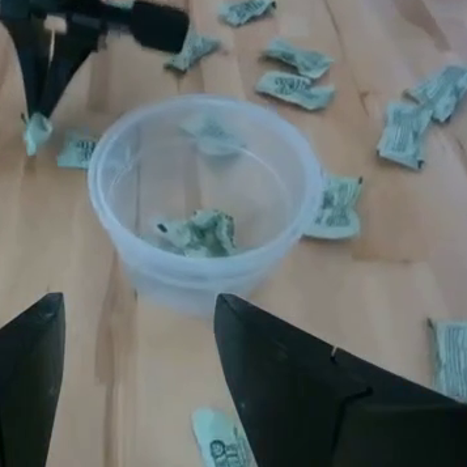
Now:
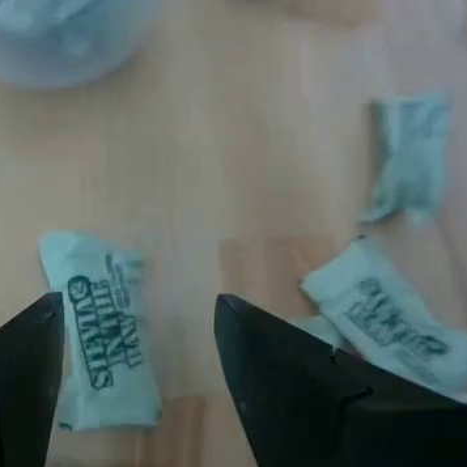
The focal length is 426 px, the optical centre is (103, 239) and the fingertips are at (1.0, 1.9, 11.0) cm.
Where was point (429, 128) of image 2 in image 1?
out of view
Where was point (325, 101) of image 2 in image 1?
[388, 319]
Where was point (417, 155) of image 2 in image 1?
[463, 367]
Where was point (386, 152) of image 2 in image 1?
[438, 362]
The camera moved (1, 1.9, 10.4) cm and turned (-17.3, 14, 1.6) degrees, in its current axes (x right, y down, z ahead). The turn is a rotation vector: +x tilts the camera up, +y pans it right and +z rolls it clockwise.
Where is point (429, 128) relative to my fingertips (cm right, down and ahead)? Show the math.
Same point in image 1: out of view, so can't triangulate
Depth by eye ≈ 15.2 cm
Right of the camera ≈ 11.8 cm
Down from the camera ≈ -4.0 cm
From the fingertips = (right, down, depth) − fingertips = (11.8, -4.0, 15.2) − (1.0, 1.9, 11.0) = (10.8, -5.9, 4.2) cm
If I closed now, would that point be between the fingertips? no
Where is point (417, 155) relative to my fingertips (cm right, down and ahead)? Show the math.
Same point in image 1: (463, 367)
Lens distortion: small
With the camera's turn undone = (463, 367) rotated by (17.3, -14, -1.6) degrees = (305, 219)
Parallax in x = 305 − 417 = -112 px
Pixels from centre = 305 − 103 = 202 px
Depth = (focal length × move right − pixels from centre × move ahead) ÷ parallax = (426 × 1 − 202 × 10.4) ÷ (-112) = (426 − 2100.8) ÷ (-112) = -1674.8 ÷ (-112) = 15.0 cm
Right of the camera ≈ 11.3 cm
Down from the camera ≈ -3.0 cm
From the fingertips = (right, down, depth) − fingertips = (11.3, -3.0, 15.0) − (1.0, 1.9, 11.0) = (10.3, -4.9, 4.0) cm
If I closed now, would that point be between the fingertips? no
